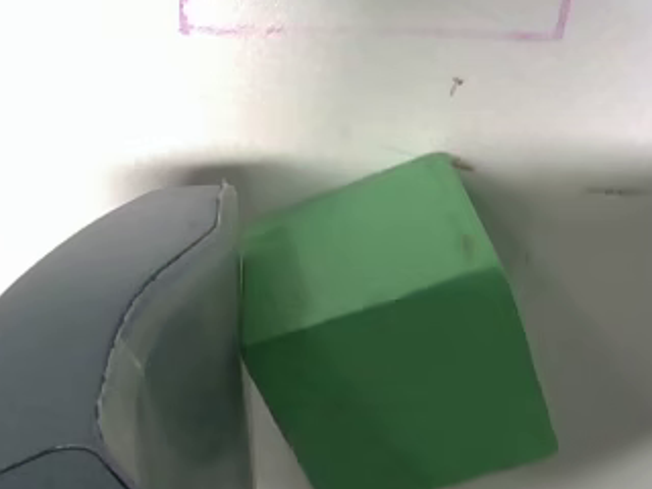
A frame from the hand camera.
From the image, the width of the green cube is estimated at 40 millimetres.
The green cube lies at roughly 120 millimetres from the camera.
